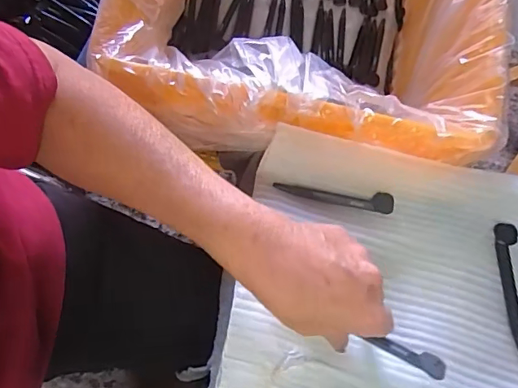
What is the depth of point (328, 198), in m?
0.395
